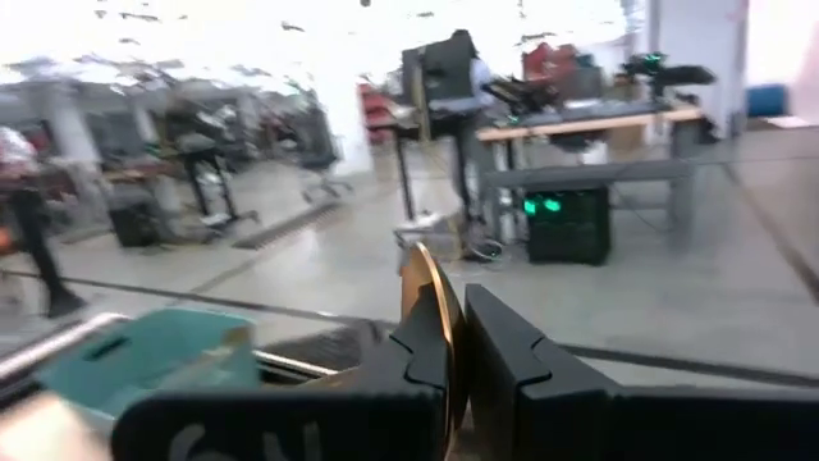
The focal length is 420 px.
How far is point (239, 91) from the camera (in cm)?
506.0
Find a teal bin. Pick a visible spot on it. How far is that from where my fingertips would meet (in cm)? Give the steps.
Where the fingertips would meet: at (454, 302), depth ≈ 10.9 cm
Teal bin: at (183, 347), depth ≈ 55.0 cm
Ahead = object depth - fingertip depth = 55.0 - 10.9 = 44.1 cm
Right of the fingertips ≈ -32.0 cm
Down from the fingertips ≈ 13.6 cm
Total distance = sqrt(ahead^2 + right^2 + down^2) = sqrt(44.1^2 + (-32.0)^2 + 13.6^2) = 56.2 cm
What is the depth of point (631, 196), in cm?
320.3
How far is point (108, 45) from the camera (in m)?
4.40
